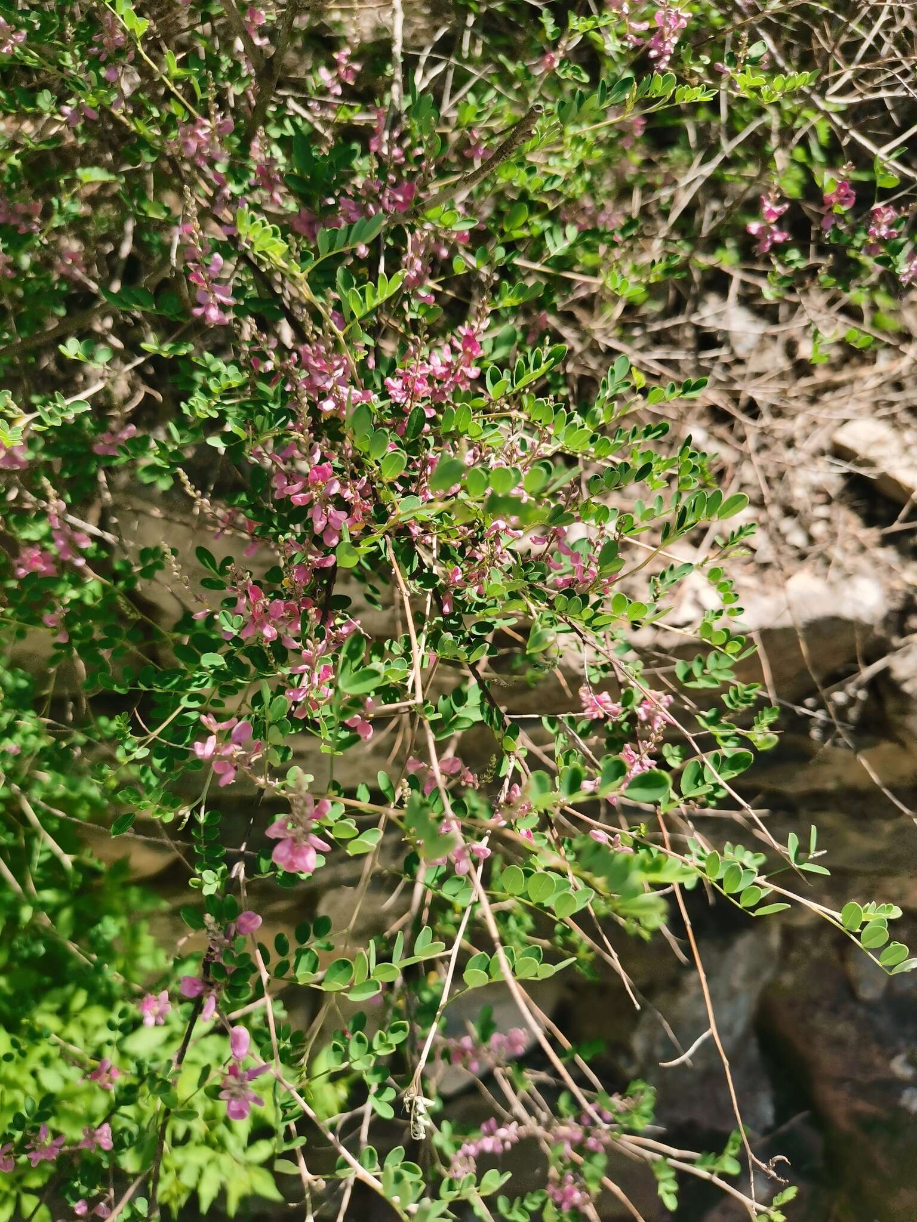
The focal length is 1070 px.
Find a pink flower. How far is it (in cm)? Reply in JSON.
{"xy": [298, 835], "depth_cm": 43.4}
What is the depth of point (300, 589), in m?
0.511
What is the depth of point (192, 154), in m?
0.548
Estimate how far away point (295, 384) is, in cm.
51.2
